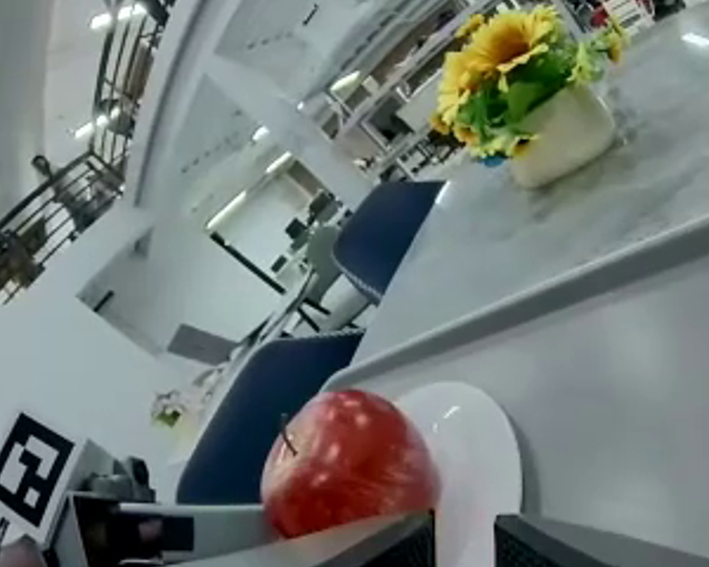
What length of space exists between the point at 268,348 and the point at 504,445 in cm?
44.9

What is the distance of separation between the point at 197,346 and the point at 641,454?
4.730 feet

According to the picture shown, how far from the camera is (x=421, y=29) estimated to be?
2.653m

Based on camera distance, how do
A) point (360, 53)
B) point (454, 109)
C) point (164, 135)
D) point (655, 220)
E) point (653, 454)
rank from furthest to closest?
point (164, 135), point (360, 53), point (454, 109), point (655, 220), point (653, 454)

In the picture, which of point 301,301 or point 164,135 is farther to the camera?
point 164,135

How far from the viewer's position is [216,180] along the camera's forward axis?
5448mm

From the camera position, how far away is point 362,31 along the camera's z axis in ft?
8.012

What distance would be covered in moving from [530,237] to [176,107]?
12.386 feet

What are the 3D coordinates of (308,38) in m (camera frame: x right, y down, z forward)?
(-0.391, -1.677, 2.364)

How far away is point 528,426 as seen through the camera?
151 mm

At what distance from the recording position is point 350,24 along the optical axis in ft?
7.450

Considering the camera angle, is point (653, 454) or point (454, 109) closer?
point (653, 454)

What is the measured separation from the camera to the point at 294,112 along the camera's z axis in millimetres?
2912

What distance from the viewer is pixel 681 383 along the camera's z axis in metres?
0.097

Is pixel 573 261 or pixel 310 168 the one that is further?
pixel 310 168

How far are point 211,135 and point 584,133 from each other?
4686 mm

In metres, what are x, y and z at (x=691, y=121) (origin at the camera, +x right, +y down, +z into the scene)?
(0.280, -0.161, 0.218)

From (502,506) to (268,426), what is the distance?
388mm

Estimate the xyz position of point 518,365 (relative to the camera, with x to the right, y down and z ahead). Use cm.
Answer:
(9.2, 4.6, 18.5)

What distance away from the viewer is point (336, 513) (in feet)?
0.428

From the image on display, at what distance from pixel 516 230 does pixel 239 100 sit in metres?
3.187

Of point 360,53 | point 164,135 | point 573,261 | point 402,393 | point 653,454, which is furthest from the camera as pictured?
point 164,135

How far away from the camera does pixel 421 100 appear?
8.141ft
